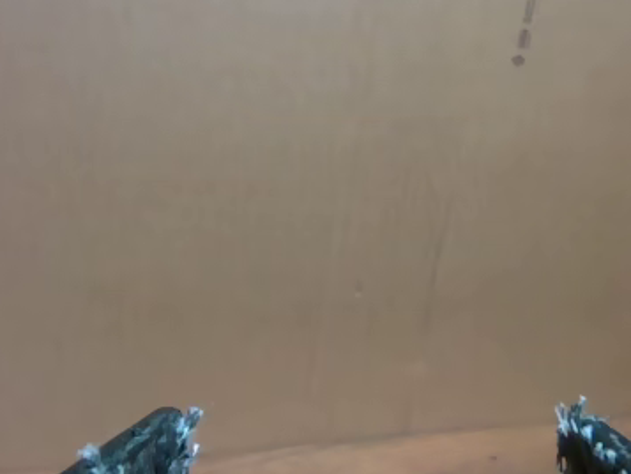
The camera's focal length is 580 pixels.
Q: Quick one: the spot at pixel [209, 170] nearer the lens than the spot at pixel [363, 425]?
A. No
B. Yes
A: B.
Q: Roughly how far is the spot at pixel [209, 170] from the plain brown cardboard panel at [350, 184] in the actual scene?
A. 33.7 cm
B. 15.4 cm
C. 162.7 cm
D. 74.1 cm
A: B.
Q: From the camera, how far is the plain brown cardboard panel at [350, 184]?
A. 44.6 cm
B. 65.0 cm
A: B.
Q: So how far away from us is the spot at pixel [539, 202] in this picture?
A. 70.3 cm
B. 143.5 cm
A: A.
